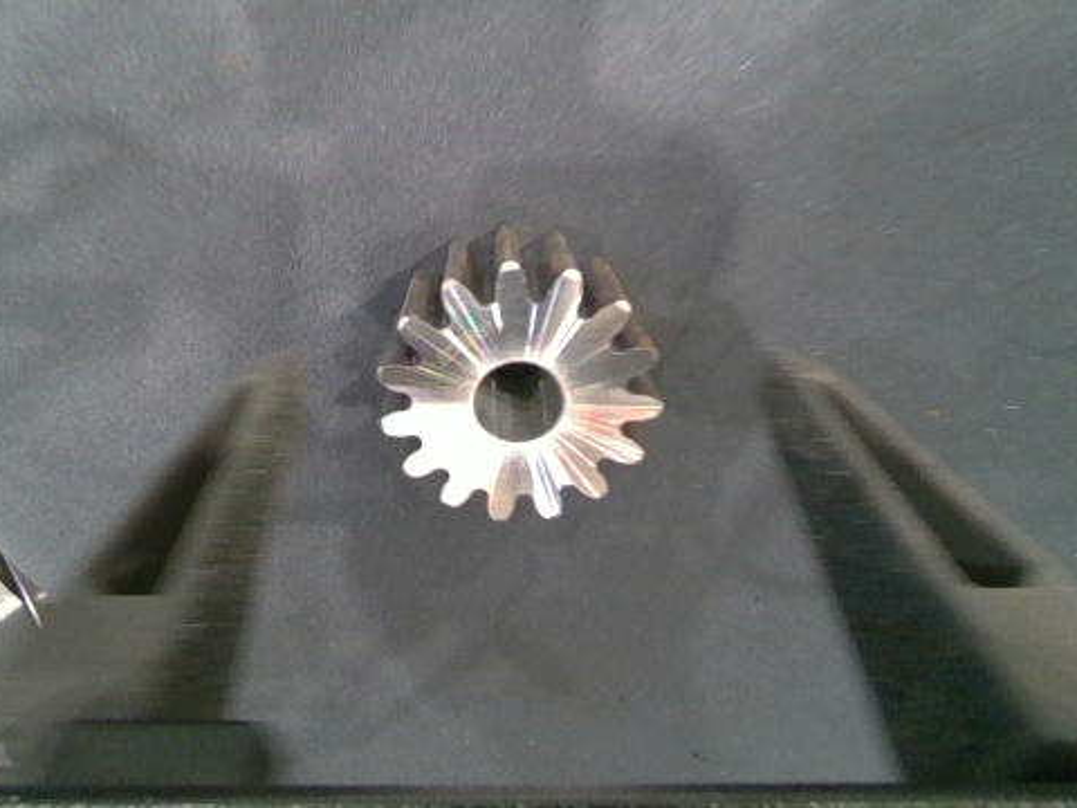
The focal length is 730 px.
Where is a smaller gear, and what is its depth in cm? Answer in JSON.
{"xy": [508, 402], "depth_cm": 13.1}
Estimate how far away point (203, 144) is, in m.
0.14
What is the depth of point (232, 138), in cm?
13.5
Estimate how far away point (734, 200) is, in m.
0.14
